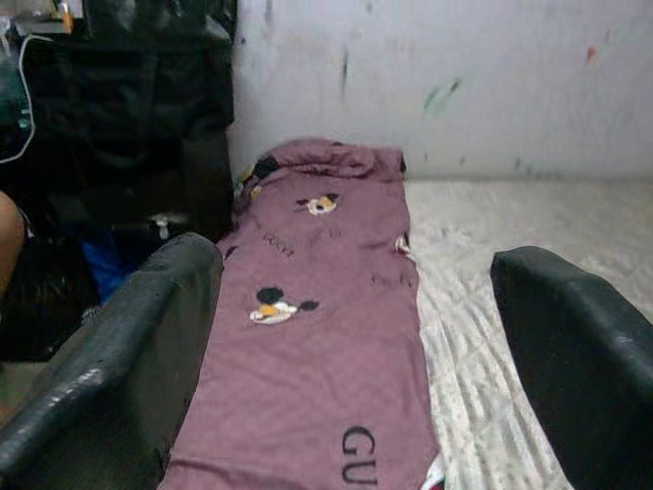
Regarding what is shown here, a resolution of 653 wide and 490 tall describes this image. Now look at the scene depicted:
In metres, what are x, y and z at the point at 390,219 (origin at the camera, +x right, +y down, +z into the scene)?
(0.169, -0.052, 1.098)

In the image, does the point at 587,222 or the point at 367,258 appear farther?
the point at 587,222

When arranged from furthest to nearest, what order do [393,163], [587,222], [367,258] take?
1. [393,163]
2. [587,222]
3. [367,258]

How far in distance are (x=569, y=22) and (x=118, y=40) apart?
1238 millimetres

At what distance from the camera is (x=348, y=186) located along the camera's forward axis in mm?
1299

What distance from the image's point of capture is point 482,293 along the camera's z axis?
0.860 m

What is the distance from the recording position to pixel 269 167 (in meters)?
1.387

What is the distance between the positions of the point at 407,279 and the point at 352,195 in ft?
1.408

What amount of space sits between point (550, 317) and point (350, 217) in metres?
1.044

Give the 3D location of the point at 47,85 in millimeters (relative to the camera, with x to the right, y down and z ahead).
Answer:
(-648, -359, 970)

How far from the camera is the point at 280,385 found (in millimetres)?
637

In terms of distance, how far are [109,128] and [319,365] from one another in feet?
2.524

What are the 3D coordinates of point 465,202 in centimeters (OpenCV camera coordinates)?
(42.6, -11.3, 126.9)

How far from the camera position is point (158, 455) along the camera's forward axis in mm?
70

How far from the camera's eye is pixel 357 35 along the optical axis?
1277 millimetres

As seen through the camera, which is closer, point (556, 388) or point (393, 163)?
point (556, 388)

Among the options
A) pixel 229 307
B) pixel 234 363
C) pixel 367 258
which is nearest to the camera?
pixel 234 363

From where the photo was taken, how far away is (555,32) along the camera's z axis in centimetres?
124.5

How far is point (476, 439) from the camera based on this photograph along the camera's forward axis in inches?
22.43

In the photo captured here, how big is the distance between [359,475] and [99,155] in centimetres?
93.9

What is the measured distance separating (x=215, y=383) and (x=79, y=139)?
0.731 m

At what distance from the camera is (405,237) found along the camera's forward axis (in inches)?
40.75

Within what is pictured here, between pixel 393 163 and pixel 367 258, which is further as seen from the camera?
pixel 393 163
